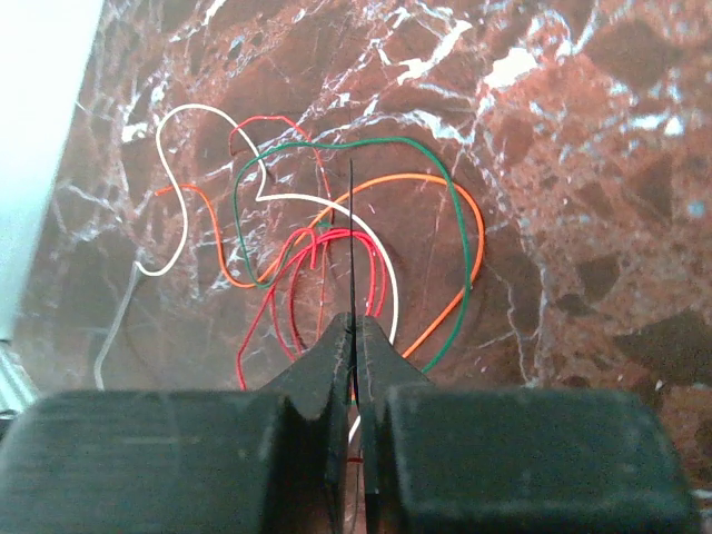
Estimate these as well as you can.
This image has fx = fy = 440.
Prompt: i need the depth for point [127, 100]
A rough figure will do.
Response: 0.45 m

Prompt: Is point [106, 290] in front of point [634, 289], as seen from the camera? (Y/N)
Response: N

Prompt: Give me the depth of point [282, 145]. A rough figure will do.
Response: 0.27 m

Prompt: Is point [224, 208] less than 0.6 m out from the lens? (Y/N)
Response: Y

